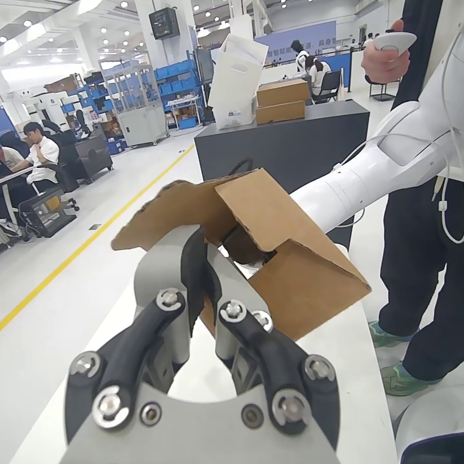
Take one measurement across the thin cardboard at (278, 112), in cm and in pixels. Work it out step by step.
True span ≈ 20.5 cm
Edge pixels: (256, 116), (305, 108)
Span in the image = sqrt((305 - 256)^2 + (116 - 108)^2) = 50 px
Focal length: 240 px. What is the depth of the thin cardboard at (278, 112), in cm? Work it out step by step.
Depth = focal length * true span / span in the image = 240 * 20.5 / 50 = 98.4 cm
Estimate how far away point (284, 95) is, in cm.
98.9
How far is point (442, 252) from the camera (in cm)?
64.7
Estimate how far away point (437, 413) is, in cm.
56.8
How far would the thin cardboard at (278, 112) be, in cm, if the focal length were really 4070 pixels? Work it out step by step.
Depth = focal length * true span / span in the image = 4070 * 20.5 / 50 = 1668.7 cm
